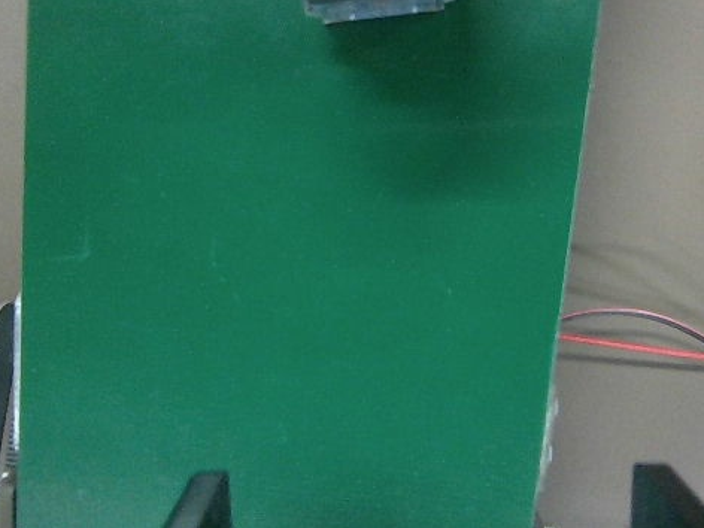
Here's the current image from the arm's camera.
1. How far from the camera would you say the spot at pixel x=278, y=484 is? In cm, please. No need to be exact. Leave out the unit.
20
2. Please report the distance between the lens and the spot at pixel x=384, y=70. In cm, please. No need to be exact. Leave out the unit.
18
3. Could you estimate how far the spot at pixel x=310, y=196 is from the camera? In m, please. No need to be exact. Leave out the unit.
0.18
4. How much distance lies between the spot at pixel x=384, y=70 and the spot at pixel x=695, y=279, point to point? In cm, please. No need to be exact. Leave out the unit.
15
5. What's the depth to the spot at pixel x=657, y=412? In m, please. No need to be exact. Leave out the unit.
0.26
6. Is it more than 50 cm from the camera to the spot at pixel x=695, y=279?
No.
